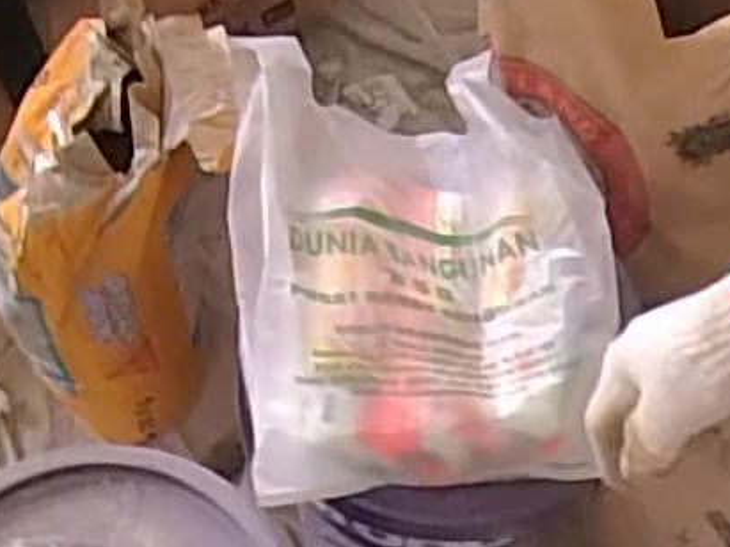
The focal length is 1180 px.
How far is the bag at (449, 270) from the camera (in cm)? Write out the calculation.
Endpoints: (289, 37), (289, 507)
Real size ≈ 34.5 cm
Size in the image = 507 − 37 = 470 px
Depth = focal length × real size ÷ size in the image = 1180 × 34.5 ÷ 470 = 86.6 cm
